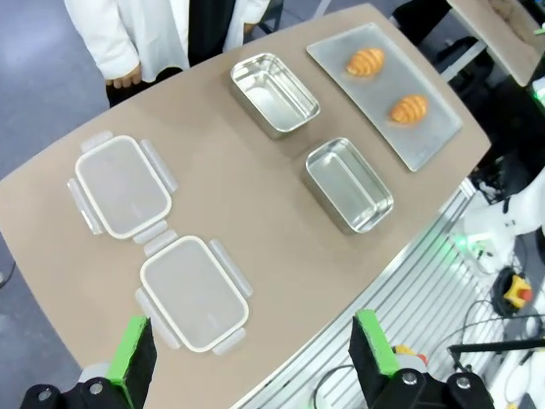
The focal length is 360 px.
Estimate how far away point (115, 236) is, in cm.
59.6
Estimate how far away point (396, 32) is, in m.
0.944
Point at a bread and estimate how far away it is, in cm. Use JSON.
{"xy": [367, 62], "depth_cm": 80.8}
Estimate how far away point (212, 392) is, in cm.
56.6
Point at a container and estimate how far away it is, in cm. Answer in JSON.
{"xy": [267, 88], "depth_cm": 75.7}
